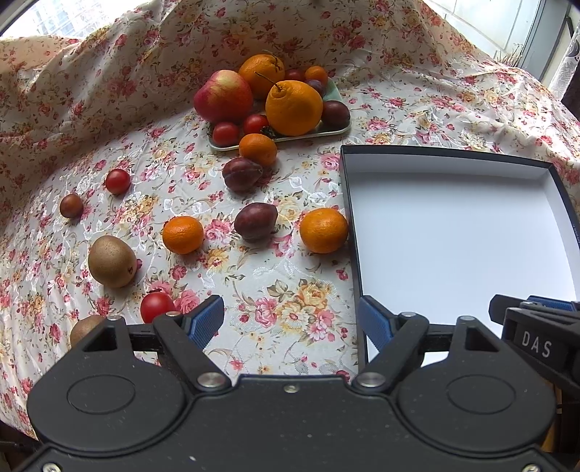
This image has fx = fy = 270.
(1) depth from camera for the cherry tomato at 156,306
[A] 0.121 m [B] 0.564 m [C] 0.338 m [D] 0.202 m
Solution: [D] 0.202 m
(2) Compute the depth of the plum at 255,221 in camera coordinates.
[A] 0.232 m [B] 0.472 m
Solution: [A] 0.232 m
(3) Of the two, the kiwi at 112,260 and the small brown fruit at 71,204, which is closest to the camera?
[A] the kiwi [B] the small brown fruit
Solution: [A] the kiwi
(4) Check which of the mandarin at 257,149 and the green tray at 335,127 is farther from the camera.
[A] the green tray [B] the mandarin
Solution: [A] the green tray
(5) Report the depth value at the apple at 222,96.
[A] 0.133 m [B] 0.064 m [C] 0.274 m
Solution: [C] 0.274 m
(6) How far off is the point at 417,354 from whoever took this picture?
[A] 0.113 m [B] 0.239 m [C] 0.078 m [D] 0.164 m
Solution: [C] 0.078 m
